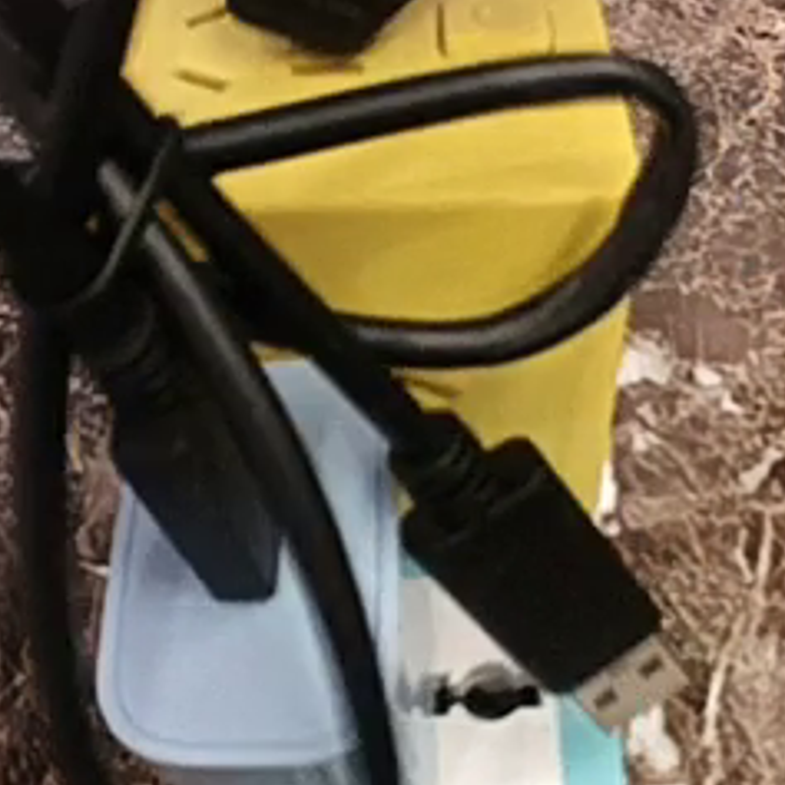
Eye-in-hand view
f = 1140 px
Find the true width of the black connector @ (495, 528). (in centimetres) Approx. 1.4 centimeters.
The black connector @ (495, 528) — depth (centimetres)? Approx. 9.8 centimeters.
